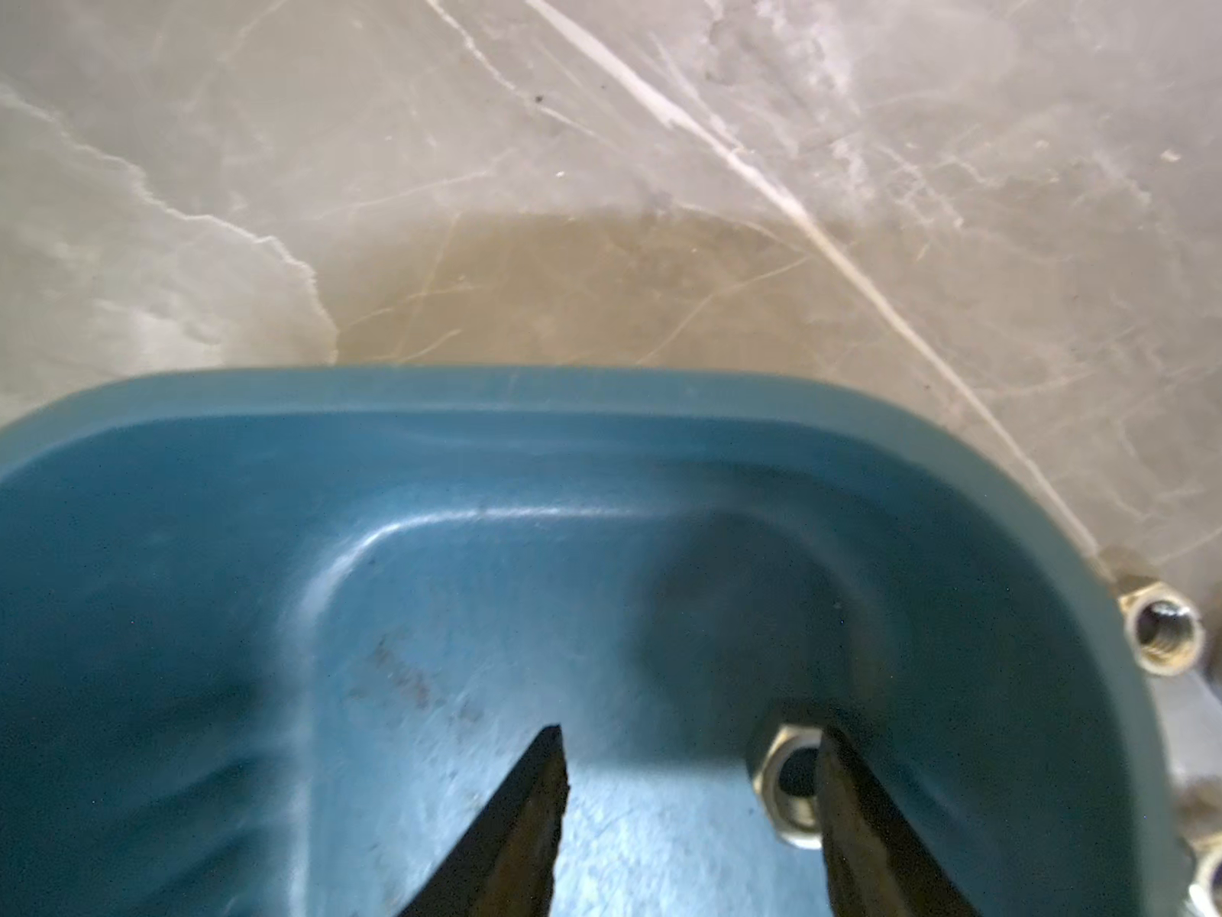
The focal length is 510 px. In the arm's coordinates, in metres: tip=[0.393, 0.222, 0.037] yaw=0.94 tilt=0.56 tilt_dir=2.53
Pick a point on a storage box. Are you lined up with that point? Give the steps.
Storage box: at (171, 636)
Spot straight below the gripper: (685, 702)
Offset right in the picture ≈ -0.099 m
Offset up in the picture ≈ 0.019 m
Picture right, in the arm's axes = (cos(yaw), sin(yaw)) = (cos(0.94), sin(0.94)) = (0.590, 0.808)
Picture up, in the arm's axes = (-sin(yaw), cos(yaw)) = (-0.808, 0.590)
Move = offset right * picture right + offset up * picture up = -0.099 * (0.590, 0.808) + 0.019 * (-0.808, 0.590) = (-0.074, -0.069) m
New position = tip + move = (0.393, 0.222) + (-0.074, -0.069) = (0.319, 0.153) m
Length of the move = sqrt((-0.074)^2 + (-0.069)^2) = 0.101 m
Lined up (within 0.02 m)? 0.101 >= 0.02, so no
